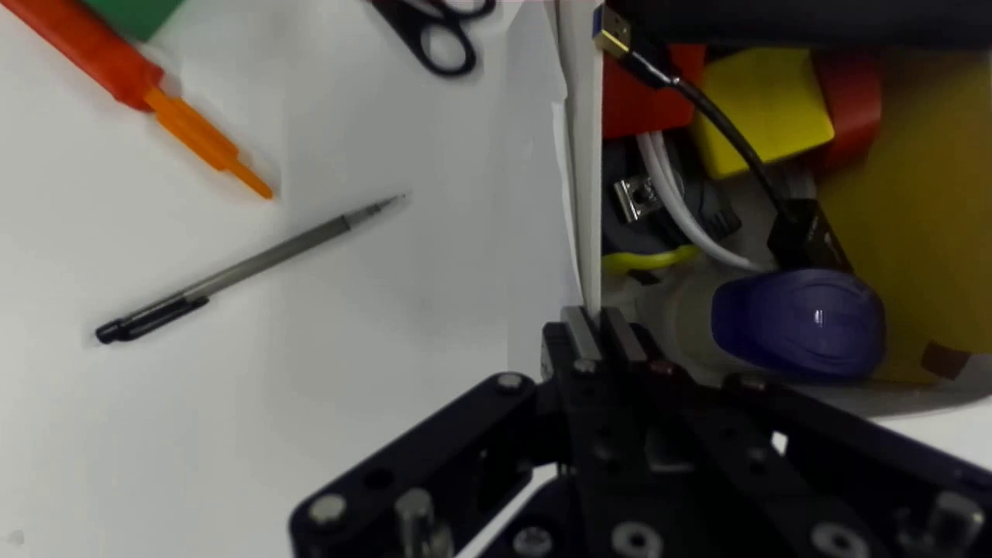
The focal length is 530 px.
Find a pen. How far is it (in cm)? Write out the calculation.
Pixel: (255, 264)
Edge pixels: (98, 341), (383, 210)
Size in the image = sqrt((383 - 98)^2 + (341 - 210)^2) = 314 px
Real size ≈ 14.0 cm
Depth = focal length * real size / size in the image = 530 * 14.0 / 314 = 23.6 cm
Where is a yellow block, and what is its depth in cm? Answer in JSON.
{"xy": [764, 109], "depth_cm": 23.1}
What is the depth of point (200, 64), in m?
0.234
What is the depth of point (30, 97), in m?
0.221
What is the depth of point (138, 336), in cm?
24.3
